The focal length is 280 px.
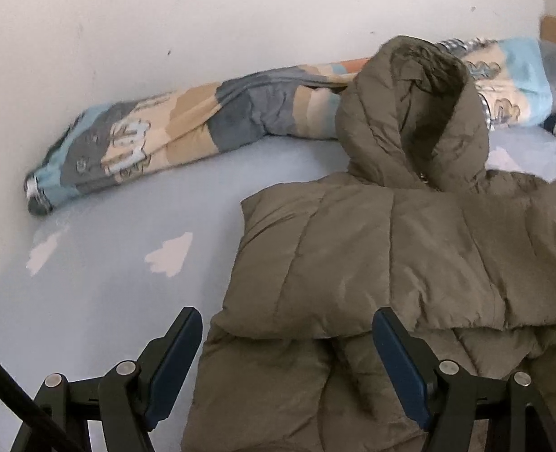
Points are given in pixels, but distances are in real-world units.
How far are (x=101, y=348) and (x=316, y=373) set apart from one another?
0.252 meters

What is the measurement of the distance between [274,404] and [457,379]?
13.5 centimetres

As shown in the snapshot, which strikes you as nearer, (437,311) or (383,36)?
(437,311)

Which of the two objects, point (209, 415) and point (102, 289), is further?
point (102, 289)

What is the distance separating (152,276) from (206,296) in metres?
0.096

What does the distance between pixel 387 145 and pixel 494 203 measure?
7.37 inches

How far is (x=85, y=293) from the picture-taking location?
1.084 ft

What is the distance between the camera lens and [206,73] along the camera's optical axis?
88.9 cm

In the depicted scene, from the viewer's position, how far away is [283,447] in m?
0.134

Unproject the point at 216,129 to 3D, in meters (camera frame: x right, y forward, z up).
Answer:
(-0.127, 0.539, 0.198)

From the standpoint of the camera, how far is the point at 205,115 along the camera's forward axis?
1.740 ft

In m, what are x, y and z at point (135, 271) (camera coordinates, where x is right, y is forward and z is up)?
(-0.200, 0.348, -0.061)

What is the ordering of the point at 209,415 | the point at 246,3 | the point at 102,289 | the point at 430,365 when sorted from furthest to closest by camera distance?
the point at 246,3 > the point at 102,289 > the point at 209,415 > the point at 430,365

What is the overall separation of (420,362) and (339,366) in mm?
114

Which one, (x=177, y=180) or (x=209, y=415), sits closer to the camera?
(x=209, y=415)

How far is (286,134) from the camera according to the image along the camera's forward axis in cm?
58.3

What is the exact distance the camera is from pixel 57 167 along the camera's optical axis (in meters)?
0.552

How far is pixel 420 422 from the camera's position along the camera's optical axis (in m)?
0.057

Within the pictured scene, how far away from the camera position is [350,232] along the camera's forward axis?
0.213 metres

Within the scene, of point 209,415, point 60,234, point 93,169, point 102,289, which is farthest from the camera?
point 93,169

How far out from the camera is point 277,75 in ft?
1.727

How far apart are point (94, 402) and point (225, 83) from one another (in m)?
0.789

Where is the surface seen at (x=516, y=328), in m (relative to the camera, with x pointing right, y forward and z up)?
(0.164, 0.129, -0.069)
